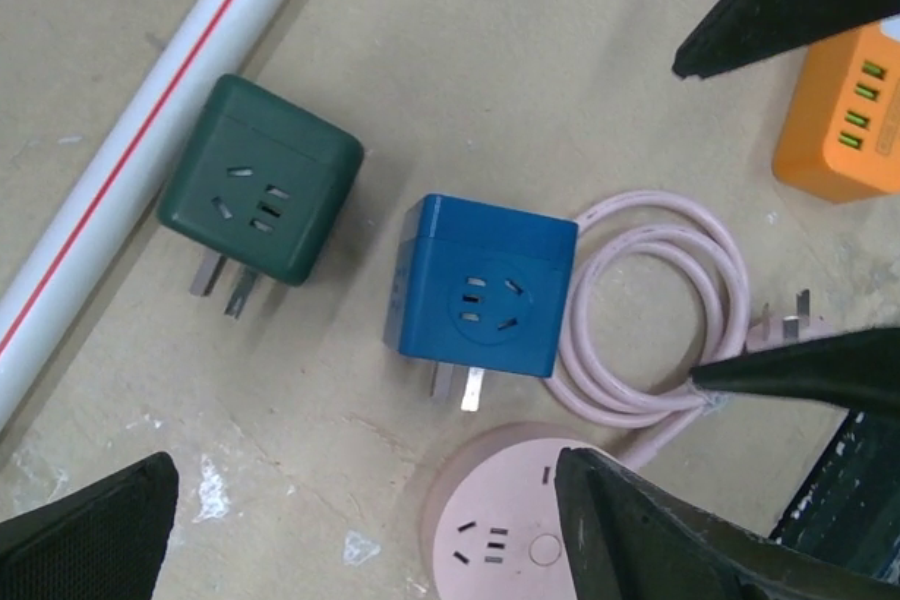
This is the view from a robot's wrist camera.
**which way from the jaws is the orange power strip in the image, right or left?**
Right.

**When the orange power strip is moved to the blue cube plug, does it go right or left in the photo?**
Left.

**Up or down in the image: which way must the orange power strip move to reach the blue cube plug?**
Down.

